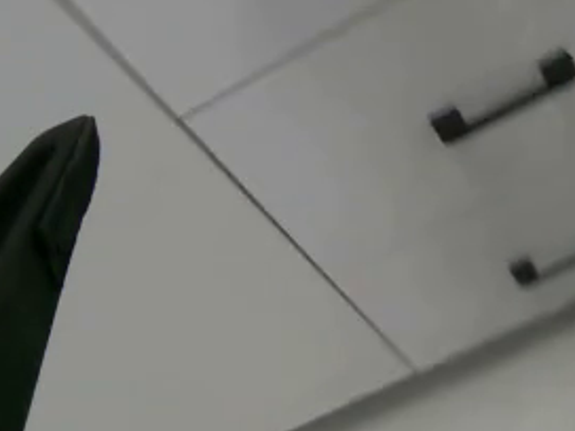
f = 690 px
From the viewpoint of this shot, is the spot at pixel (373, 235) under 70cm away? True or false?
True
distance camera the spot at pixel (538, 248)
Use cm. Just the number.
57.9
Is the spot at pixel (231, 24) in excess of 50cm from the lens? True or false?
False
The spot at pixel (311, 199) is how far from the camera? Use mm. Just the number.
472
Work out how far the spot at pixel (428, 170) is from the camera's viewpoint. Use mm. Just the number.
478
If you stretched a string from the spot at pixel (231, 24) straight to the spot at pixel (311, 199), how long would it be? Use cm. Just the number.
15.1
